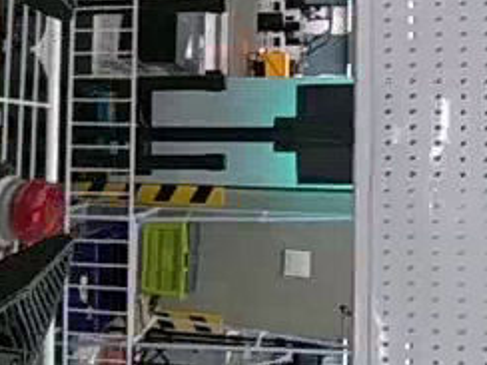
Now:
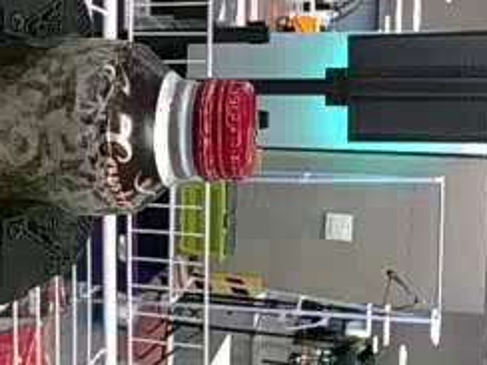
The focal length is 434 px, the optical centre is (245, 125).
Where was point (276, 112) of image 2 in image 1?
[233, 155]
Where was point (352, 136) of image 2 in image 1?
[301, 178]
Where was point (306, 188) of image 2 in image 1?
[265, 226]
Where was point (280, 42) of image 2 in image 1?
[236, 90]
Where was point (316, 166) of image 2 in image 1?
[275, 205]
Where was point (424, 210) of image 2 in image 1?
hidden
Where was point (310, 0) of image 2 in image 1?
[280, 36]
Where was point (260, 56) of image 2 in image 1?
[217, 103]
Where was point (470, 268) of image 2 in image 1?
hidden
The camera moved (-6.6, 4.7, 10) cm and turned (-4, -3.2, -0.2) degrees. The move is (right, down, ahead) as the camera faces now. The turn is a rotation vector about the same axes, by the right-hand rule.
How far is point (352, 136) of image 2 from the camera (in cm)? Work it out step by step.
In image 1: (301, 178)
Lens distortion: small
With the camera's turn undone = (301, 178) rotated by (4, 3.2, 0.2) degrees = (325, 148)
Parallax in x = 325 - 352 = -27 px
Pixels from centre = 325 - 245 = 80 px
Depth = (focal length * move right - pixels from centre * move ahead) / parallax = (434 * (-6.6) - 80 * 10) / (-27) = (-2864.4 - 800) / (-27) = -3664.4 / (-27) = 135.7 cm
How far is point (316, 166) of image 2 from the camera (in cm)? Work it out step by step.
In image 1: (275, 205)
Lens distortion: small
With the camera's turn undone = (275, 205) rotated by (4, 3.2, 0.2) degrees = (299, 175)
Parallax in x = 299 - 316 = -17 px
Pixels from centre = 299 - 245 = 54 px
Depth = (focal length * move right - pixels from centre * move ahead) / parallax = (434 * (-6.6) - 54 * 10) / (-17) = (-2864.4 - 540) / (-17) = -3404.4 / (-17) = 200.3 cm
